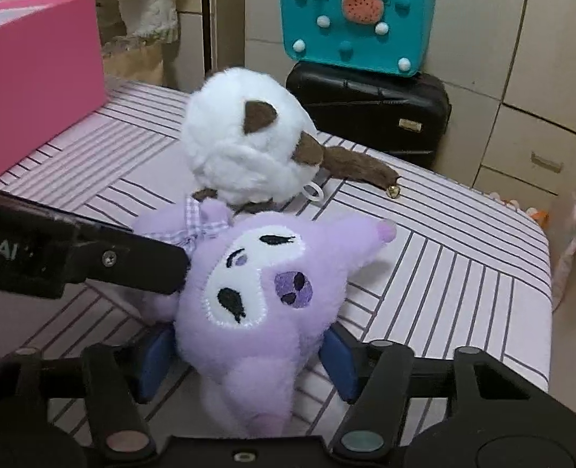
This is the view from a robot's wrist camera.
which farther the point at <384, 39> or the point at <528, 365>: point at <384, 39>
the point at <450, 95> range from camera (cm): 90.6
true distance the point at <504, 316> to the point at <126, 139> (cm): 29.1
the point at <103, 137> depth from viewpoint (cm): 29.0
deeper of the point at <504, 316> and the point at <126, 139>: point at <126, 139>
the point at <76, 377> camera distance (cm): 8.1
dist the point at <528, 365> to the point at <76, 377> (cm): 20.2
